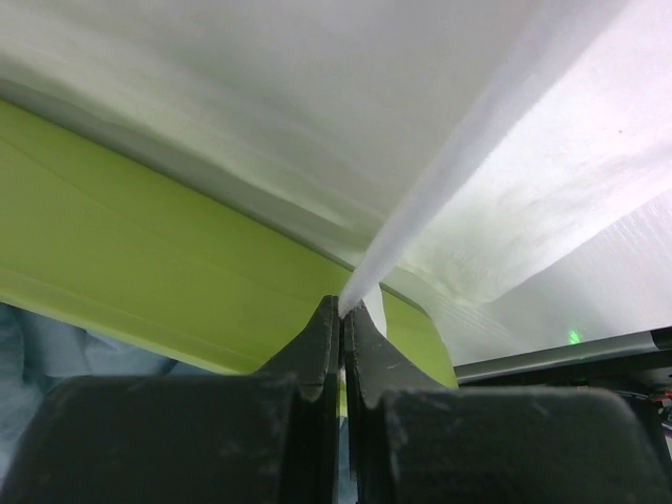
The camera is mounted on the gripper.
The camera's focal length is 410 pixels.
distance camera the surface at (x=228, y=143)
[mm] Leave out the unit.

160

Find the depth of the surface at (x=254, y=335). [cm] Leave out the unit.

15

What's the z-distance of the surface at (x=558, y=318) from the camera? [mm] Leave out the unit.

232

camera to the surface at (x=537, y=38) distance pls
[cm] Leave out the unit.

11

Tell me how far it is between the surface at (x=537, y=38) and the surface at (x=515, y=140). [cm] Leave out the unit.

4

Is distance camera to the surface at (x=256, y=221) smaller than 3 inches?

No

